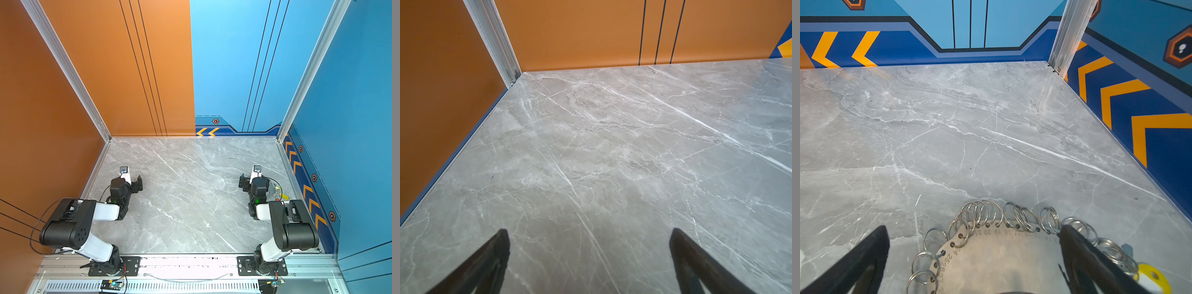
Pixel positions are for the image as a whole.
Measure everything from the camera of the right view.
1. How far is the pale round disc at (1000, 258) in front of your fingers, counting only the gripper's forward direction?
About 1 in.
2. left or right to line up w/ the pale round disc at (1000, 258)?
Right.
